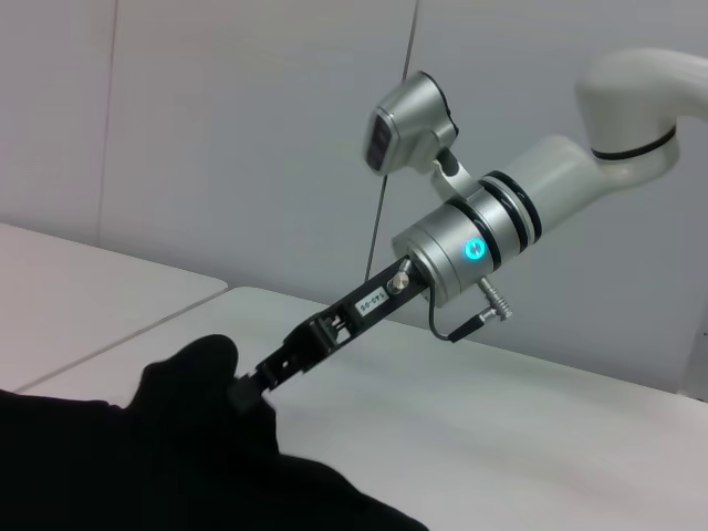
The real-world distance between pixel (637, 479) and the shirt at (166, 466) is approximately 36.6 centimetres.
Comparing the shirt at (166, 466) with pixel (352, 274), the nearer to the camera is the shirt at (166, 466).
The image puts pixel (637, 479) at a depth of 54.2 centimetres.
